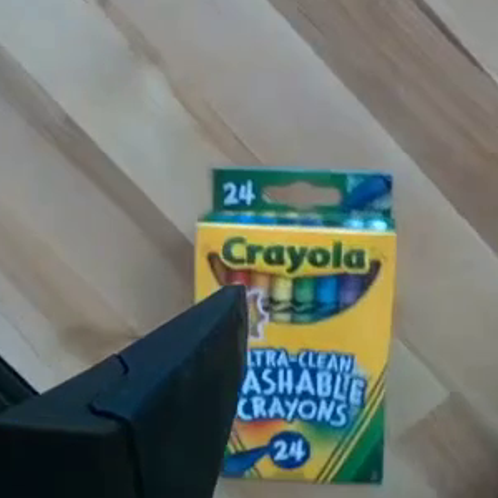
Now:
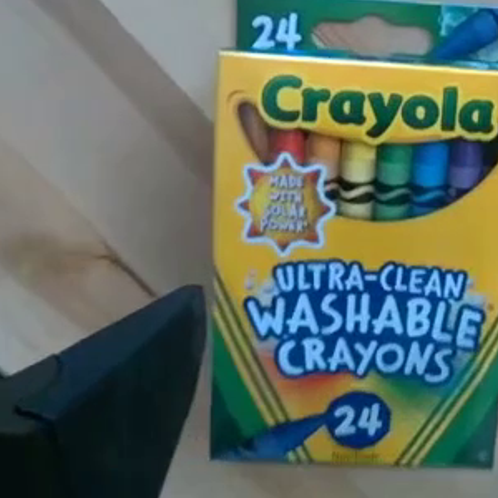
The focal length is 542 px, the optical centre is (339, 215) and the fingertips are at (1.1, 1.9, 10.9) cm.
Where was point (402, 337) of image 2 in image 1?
[314, 397]
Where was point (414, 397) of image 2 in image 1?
[324, 436]
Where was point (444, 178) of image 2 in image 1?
[335, 297]
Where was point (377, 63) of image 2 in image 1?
[292, 228]
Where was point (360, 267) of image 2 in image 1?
[286, 352]
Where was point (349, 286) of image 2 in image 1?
[279, 364]
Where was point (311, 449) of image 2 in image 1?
[259, 469]
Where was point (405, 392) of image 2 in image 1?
[318, 432]
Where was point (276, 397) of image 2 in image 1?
[236, 434]
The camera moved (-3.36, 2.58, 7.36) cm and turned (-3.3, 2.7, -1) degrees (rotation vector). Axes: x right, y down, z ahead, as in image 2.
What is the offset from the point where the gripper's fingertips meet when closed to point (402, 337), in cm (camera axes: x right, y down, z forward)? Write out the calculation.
In image 1: (314, 397)
Lens distortion: small
With the camera's turn undone = (314, 397) rotated by (3.3, -2.7, 1) degrees = (286, 363)
Disparity in x = 286 - 402 = -116 px
Pixels from centre = 286 - 339 = -53 px
Depth = (focal length · move right - pixels from centre · move ahead) / disparity = (542 · (-3.36) - (-53) · 7.36) / (-116) = (-1821.12 - (-390.08)) / (-116) = -1431.04 / (-116) = 12.3 cm
Right of the camera = (x - centre x) · depth / focal length = (402 - 339) · 12.3 / 542 = 1.4 cm
Down from the camera = (y - centre y) · depth / focal length = (337 - 215) · 12.3 / 542 = 2.8 cm
Offset = (right, down, depth) - fingertips = (1.4, 2.8, 12.3) - (1.1, 1.9, 10.9) = (0.3, 0.9, 1.4) cm
Would closing now pinch that exact spot? maybe
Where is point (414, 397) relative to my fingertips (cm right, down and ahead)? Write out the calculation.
In image 1: (324, 436)
Lens distortion: small
With the camera's turn undone = (324, 436) rotated by (3.3, -2.7, 1) degrees = (295, 400)
Disparity in x = 295 - 414 = -119 px
Pixels from centre = 295 - 339 = -44 px
Depth = (focal length · move right - pixels from centre · move ahead) / disparity = (542 · (-3.36) - (-44) · 7.36) / (-119) = (-1821.12 - (-323.84)) / (-119) = -1497.28 / (-119) = 12.6 cm
Right of the camera = (x - centre x) · depth / focal length = (414 - 339) · 12.6 / 542 = 1.7 cm
Down from the camera = (y - centre y) · depth / focal length = (397 - 215) · 12.6 / 542 = 4.2 cm
Offset = (right, down, depth) - fingertips = (1.7, 4.2, 12.6) - (1.1, 1.9, 10.9) = (0.6, 2.3, 1.7) cm
Would closing now pinch that exact spot? no
